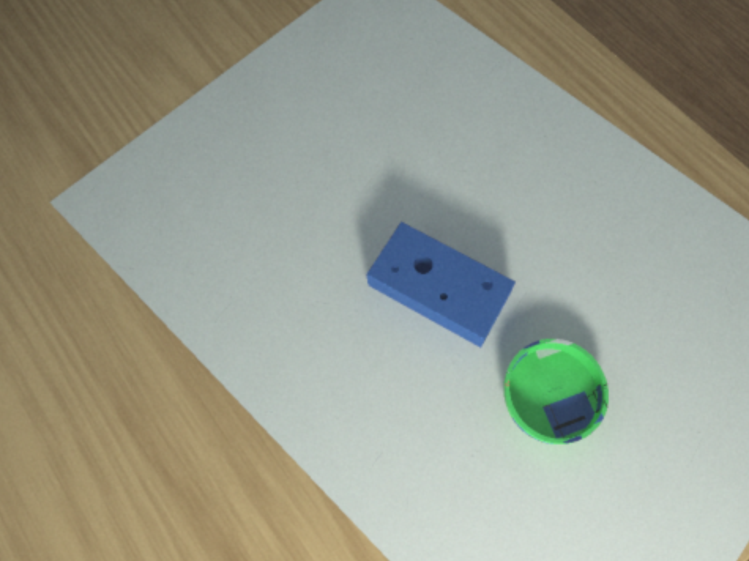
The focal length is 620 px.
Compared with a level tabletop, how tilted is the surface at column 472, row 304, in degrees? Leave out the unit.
0
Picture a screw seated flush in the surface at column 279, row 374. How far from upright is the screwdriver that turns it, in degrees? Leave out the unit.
0
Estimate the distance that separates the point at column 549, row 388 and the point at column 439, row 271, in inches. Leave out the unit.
4
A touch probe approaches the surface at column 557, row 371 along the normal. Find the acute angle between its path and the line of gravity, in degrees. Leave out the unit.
0
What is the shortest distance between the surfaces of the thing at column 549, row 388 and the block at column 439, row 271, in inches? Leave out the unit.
1
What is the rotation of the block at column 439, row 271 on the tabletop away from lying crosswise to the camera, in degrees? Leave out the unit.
31
